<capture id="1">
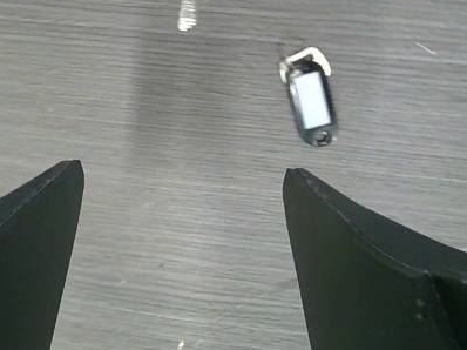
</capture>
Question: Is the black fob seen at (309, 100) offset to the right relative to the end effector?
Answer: yes

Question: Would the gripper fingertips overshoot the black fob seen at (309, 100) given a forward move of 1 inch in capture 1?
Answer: no

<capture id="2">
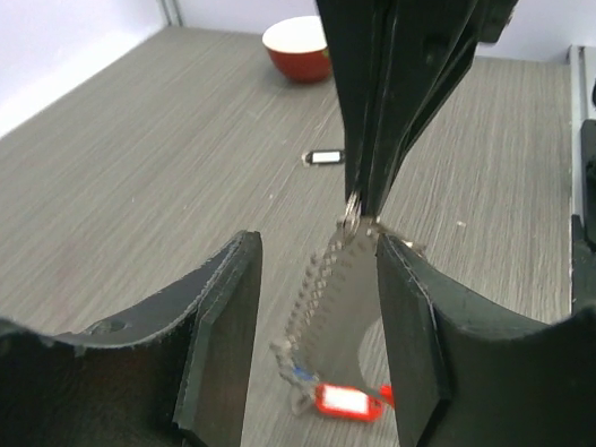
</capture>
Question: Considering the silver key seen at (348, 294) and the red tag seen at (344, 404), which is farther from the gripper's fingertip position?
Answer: the red tag

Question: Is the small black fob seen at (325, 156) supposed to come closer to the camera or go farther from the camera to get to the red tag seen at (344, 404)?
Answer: closer

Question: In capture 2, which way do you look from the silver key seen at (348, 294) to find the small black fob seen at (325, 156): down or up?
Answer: up

